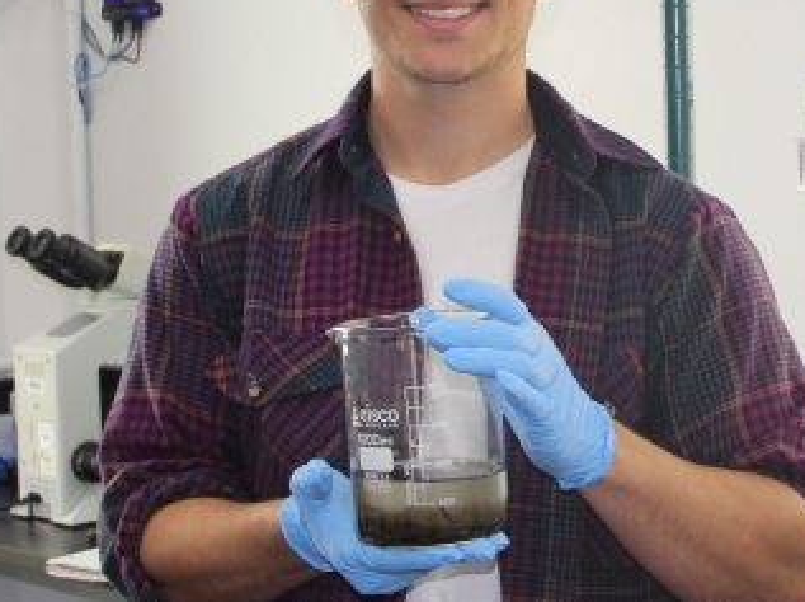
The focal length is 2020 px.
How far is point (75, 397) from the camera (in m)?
3.16
